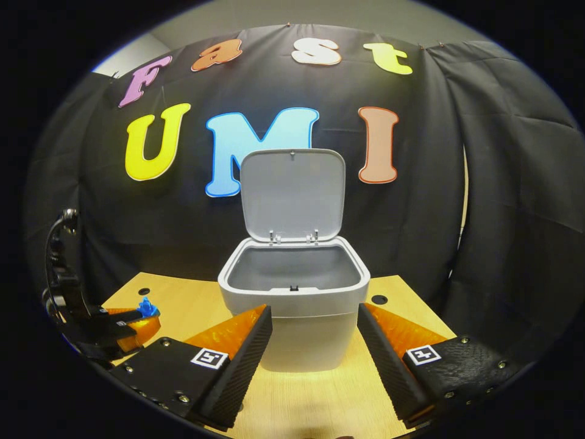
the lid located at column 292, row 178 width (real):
19.2 centimeters
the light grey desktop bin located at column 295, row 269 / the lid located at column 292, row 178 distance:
21.5 centimeters
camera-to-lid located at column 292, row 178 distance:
33.6 centimeters
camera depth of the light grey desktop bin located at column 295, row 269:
41.1 centimeters
